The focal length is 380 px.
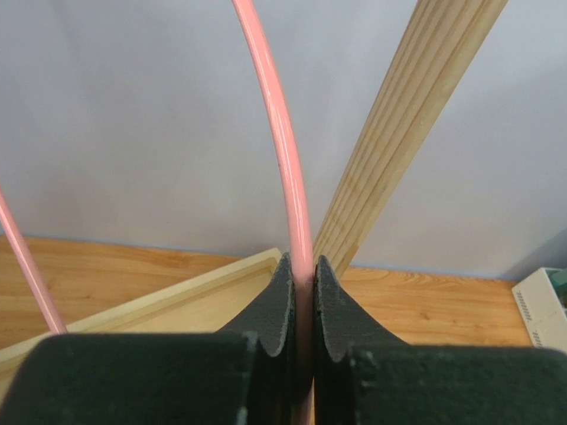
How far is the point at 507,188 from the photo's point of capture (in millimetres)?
546

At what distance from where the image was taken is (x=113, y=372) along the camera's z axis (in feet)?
0.109

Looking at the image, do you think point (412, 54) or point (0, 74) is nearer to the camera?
point (412, 54)

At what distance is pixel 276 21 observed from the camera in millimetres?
367

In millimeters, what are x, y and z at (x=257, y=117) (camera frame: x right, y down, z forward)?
(-30, -112, 453)

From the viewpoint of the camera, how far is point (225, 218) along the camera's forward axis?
60.0cm

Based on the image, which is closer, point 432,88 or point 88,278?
point 432,88

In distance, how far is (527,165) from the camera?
511 mm

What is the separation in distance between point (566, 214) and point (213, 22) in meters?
0.603

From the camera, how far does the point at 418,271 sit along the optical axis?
2.378ft

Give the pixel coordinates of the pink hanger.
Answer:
(280, 160)

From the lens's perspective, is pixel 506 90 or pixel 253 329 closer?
pixel 253 329

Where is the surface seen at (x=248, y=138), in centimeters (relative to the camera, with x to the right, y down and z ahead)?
(-4.2, -9.1, 47.7)

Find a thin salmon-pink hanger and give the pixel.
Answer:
[280,133]

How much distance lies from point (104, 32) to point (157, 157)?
0.530ft

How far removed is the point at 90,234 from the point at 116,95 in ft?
0.941

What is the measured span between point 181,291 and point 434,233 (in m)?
0.417

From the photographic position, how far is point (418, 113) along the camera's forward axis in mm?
262

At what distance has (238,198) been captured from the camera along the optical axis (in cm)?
56.5
